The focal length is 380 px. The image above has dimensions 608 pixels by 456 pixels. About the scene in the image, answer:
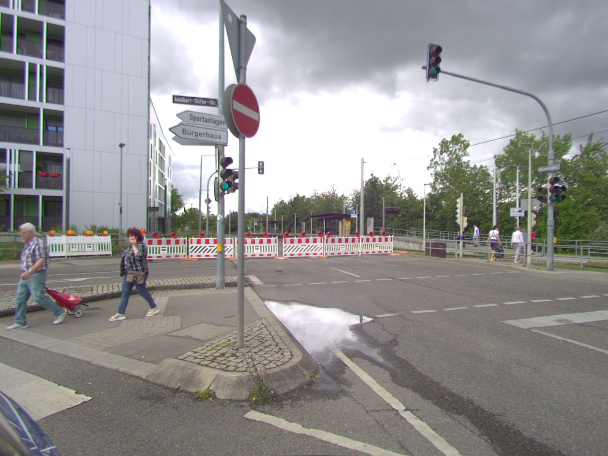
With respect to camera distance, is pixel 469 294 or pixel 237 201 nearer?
pixel 237 201

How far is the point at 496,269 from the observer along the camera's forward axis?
44.8 feet

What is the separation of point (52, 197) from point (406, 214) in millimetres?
38622

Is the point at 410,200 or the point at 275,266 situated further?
the point at 410,200

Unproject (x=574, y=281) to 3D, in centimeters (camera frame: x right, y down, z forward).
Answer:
(766, 148, 1047)

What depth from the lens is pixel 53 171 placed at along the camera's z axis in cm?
2772

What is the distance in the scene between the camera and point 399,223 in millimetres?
53394

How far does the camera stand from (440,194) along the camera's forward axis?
4953 centimetres

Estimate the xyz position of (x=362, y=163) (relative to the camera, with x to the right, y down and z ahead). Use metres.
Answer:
(4.81, -5.14, 31.00)

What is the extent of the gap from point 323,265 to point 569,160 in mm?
31716

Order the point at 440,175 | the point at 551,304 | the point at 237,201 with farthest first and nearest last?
1. the point at 440,175
2. the point at 551,304
3. the point at 237,201

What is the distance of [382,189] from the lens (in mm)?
60471

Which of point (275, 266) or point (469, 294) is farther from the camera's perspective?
point (275, 266)

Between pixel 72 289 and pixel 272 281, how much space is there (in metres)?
5.08

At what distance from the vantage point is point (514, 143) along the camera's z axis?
115 ft

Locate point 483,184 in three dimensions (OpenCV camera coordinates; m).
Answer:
(18.96, -4.39, 39.19)

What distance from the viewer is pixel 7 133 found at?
26.8 metres

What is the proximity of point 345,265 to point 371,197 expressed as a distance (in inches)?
1722

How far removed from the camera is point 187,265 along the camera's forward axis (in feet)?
55.8

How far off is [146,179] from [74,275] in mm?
16481

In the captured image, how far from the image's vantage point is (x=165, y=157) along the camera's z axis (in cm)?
7573

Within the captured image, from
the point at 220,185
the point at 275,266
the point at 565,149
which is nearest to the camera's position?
the point at 220,185

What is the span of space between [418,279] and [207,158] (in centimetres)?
2792
